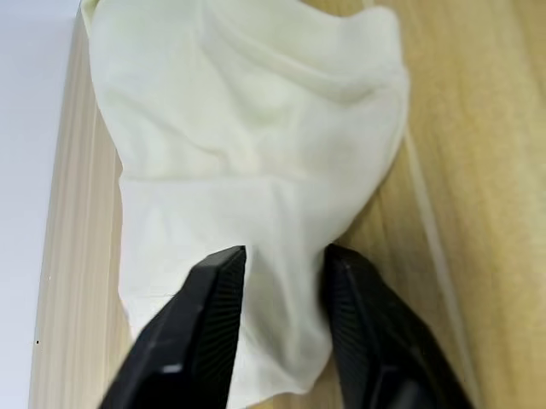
| the point at x=461, y=213 camera distance | 75 mm |
| z offset the point at x=182, y=161 from the point at x=355, y=201 | 67 mm |
| distance camera to the point at x=505, y=239 | 68 mm |
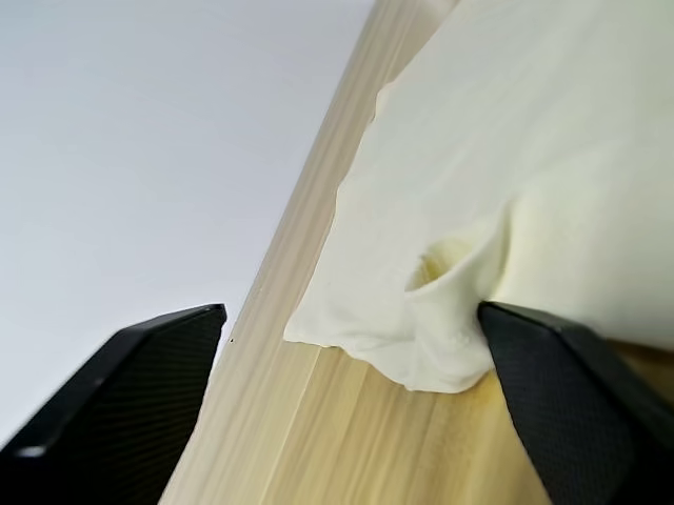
| the point at x=244, y=284 camera distance | 573 mm |
| distance camera to the point at x=115, y=177 | 493 mm |
